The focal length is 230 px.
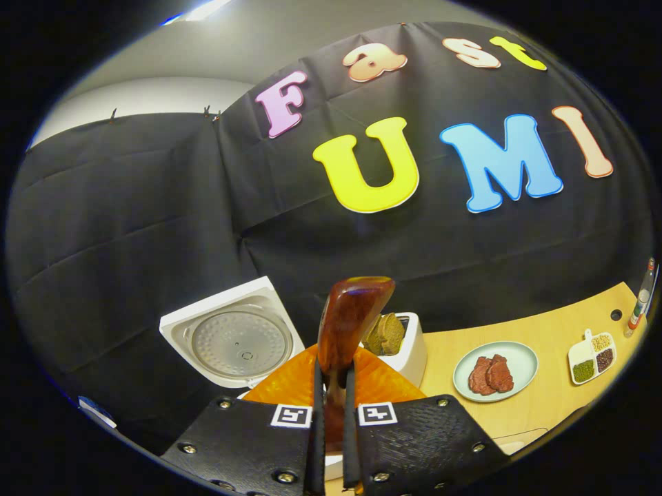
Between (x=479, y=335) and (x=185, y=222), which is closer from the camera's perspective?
(x=479, y=335)

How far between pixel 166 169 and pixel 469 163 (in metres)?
1.296

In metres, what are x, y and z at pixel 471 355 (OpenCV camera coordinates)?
(0.349, 0.301, 0.412)

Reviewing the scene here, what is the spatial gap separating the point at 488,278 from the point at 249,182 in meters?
1.041

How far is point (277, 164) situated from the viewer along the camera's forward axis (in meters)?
0.827

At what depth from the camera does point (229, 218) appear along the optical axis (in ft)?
3.514

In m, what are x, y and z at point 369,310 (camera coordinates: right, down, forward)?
(0.016, 0.029, 0.086)

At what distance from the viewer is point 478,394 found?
0.948 ft

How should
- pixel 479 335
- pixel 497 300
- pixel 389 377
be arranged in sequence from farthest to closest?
1. pixel 497 300
2. pixel 479 335
3. pixel 389 377

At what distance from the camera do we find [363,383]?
0.291ft

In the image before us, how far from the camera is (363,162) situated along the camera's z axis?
683 millimetres

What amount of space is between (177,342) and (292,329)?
227 mm

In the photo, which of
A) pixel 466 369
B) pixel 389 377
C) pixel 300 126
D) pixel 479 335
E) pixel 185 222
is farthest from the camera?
pixel 185 222

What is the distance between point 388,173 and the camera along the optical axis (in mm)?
660

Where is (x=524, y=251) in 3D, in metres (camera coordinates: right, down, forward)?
(0.595, 0.008, 0.493)

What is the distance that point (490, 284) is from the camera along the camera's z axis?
583 millimetres

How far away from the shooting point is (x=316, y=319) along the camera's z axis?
37.43 inches

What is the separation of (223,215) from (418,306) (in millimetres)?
1026

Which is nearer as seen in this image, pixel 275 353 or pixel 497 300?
pixel 275 353

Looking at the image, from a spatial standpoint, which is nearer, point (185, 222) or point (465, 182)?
point (465, 182)

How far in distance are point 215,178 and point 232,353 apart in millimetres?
1022

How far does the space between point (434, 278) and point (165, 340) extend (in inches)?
46.36

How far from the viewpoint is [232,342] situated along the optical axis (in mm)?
355
